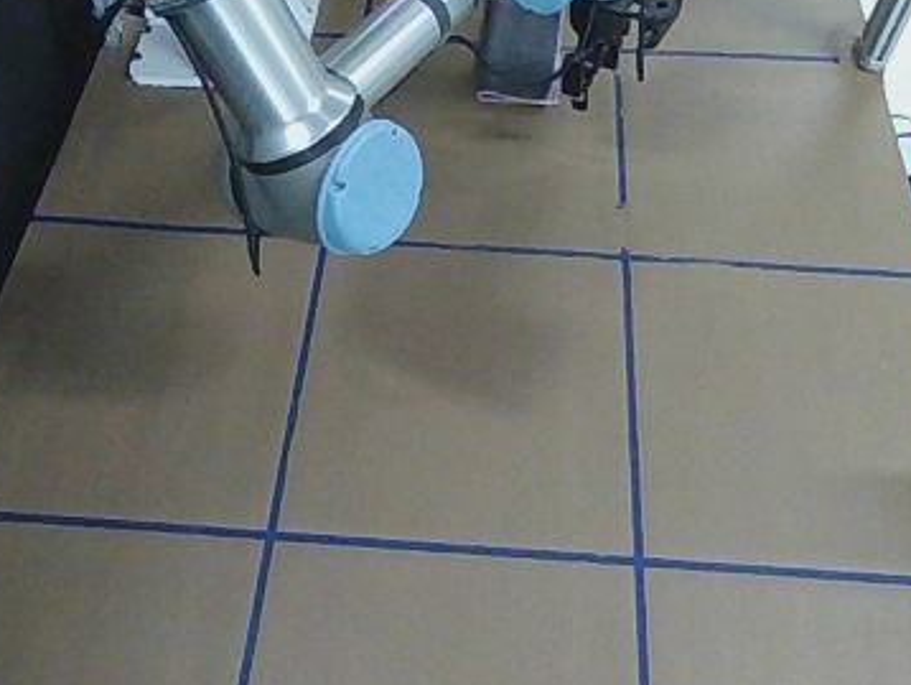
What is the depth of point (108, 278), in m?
1.217
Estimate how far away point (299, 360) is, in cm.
114.8
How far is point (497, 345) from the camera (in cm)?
115.9
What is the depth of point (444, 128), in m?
1.366
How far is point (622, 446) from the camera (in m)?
1.083
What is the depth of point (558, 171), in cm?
131.9
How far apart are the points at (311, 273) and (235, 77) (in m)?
0.514
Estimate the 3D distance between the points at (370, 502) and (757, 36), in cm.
95.9
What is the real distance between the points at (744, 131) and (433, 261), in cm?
50.5
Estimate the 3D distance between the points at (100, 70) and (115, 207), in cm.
28.1
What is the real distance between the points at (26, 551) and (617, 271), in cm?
76.7
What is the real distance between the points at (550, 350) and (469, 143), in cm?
35.4
